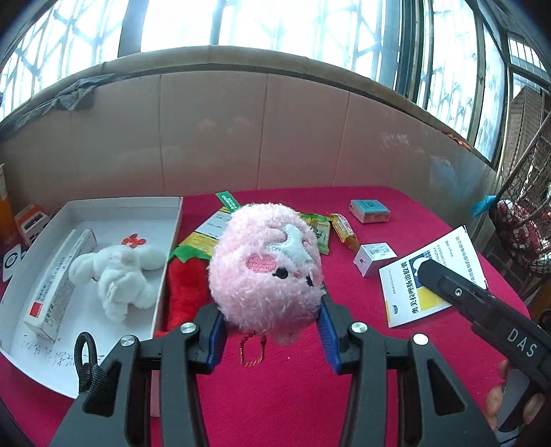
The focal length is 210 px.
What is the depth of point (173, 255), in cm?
19.9
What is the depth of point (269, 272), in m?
0.087
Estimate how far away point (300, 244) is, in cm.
10.2
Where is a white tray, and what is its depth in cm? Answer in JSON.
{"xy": [154, 218], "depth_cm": 31.9}
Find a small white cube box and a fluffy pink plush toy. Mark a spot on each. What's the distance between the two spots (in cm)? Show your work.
Small white cube box: at (372, 257), depth ≈ 25.6 cm
Fluffy pink plush toy: at (264, 269), depth ≈ 8.7 cm
Gap across the image ≈ 13.4 cm
Depth gap = 25.6 − 8.7 = 16.9 cm
Total distance = √(gap across the image² + depth gap²) = √(13.4² + 16.9²) = 21.6 cm
